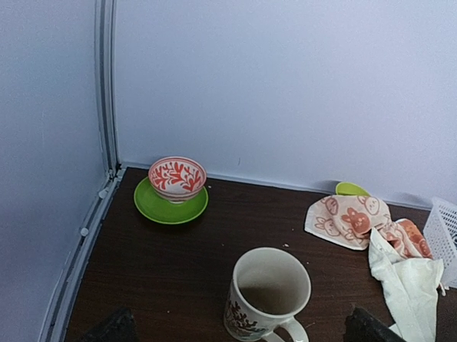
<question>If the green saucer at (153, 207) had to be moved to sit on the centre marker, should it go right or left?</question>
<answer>Right.</answer>
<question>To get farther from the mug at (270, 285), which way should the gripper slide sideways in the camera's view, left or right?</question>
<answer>Left.</answer>
